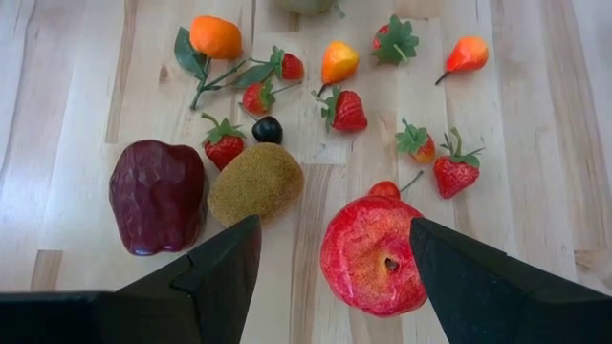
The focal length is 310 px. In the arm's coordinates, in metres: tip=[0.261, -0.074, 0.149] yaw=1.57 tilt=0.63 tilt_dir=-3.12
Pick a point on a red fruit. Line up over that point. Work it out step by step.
Red fruit: at (371, 253)
Spot straight below the gripper: (327, 244)
Error right in the image ≈ 0.025 m
Error up in the image ≈ -0.006 m
Image right, in the arm's axes = (cos(yaw), sin(yaw)) = (cos(1.57), sin(1.57)) = (0.001, 1.000)
Image up, in the arm's axes = (-sin(yaw), cos(yaw)) = (-1.000, 0.001)
Move = error right * image right + error up * image up = 0.025 * (0.001, 1.000) + (-0.006) * (-1.000, 0.001) = (0.006, 0.025) m
New position = tip + move = (0.261, -0.074) + (0.006, 0.025) = (0.267, -0.049) m
Distance to move = sqrt(0.006^2 + 0.025^2) = 0.026 m
Lined up already (within 0.02 m)? 0.026 >= 0.02, so no
